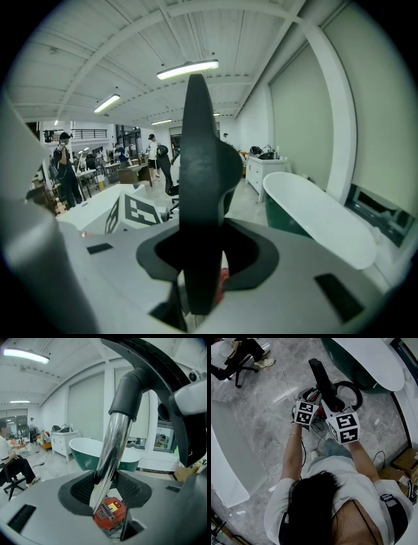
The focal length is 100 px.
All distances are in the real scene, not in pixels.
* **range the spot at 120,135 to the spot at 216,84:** 18 ft
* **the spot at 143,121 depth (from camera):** 13 ft
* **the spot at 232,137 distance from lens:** 15 ft
